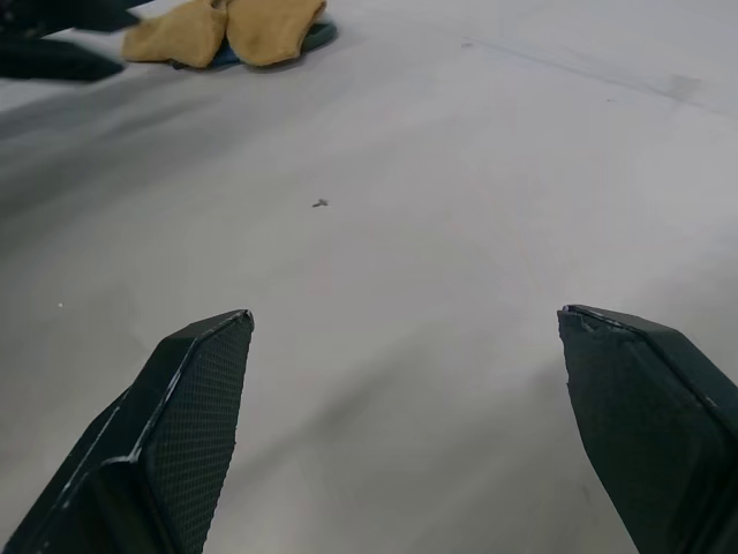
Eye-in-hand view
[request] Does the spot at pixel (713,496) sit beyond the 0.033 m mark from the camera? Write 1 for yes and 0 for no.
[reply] 1
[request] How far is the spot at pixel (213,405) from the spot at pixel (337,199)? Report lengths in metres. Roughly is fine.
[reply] 0.17
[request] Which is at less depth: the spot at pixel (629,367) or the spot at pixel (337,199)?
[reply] spot at pixel (629,367)
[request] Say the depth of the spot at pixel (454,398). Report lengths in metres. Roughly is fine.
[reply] 0.14
